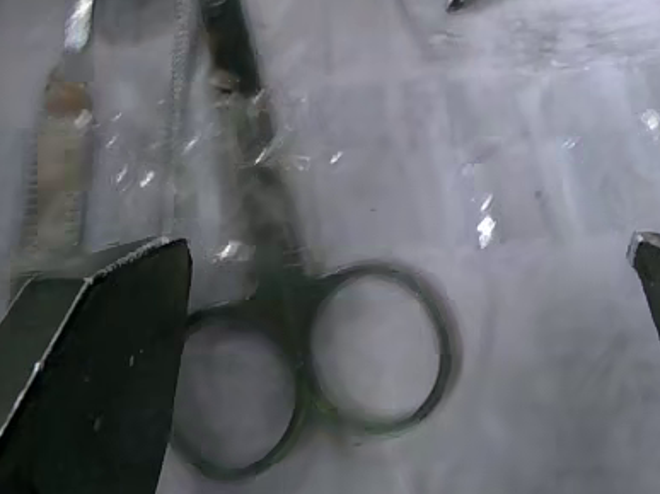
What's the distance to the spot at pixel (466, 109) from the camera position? 0.124 m
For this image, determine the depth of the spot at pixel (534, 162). 0.119 m
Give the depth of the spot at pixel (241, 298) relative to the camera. 0.111 m
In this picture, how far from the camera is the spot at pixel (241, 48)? 0.131 m
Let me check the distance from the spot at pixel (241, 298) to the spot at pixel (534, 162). 0.057 m
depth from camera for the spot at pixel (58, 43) 0.133 m
